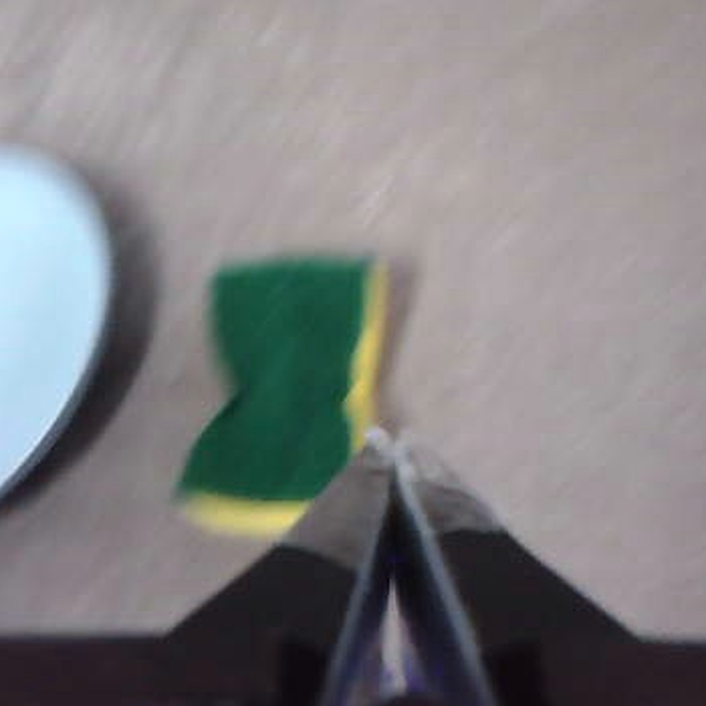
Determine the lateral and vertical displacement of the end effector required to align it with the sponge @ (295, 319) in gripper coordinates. left: 0.037 metres, then down: 0.062 metres
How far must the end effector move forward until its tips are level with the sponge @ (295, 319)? approximately 0.197 metres
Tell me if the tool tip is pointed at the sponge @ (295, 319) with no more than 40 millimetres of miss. no
